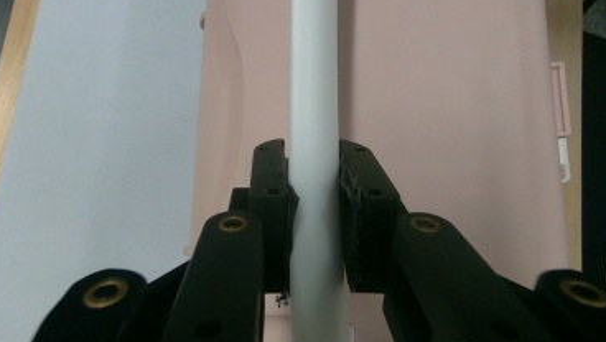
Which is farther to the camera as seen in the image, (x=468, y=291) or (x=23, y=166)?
(x=23, y=166)

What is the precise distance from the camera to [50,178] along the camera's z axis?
0.326m

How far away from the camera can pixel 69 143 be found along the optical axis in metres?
0.332

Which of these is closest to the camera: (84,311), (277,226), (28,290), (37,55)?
(84,311)

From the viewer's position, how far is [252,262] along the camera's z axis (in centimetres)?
6.4

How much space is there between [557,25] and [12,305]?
58.1 cm

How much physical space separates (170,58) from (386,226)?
1.083 feet

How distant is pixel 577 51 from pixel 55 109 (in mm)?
515

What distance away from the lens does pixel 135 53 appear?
0.348m

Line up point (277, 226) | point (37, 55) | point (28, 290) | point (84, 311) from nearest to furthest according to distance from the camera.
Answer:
point (84, 311), point (277, 226), point (28, 290), point (37, 55)

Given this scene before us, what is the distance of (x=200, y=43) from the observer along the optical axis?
13.78 inches

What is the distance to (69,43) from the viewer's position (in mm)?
349

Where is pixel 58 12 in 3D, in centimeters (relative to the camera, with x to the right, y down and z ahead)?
(-25.1, -16.3, 35.4)

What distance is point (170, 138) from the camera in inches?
13.15

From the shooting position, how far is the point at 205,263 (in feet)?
0.207

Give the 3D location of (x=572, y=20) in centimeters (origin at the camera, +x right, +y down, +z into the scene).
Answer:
(26.7, -15.0, 36.8)

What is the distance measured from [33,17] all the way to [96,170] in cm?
19.0

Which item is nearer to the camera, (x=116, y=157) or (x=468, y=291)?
(x=468, y=291)

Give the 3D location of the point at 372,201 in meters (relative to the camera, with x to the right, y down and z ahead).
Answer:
(0.015, 0.007, 0.078)

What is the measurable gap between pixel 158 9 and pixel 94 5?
2.66 inches

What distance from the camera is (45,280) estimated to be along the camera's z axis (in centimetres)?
30.9
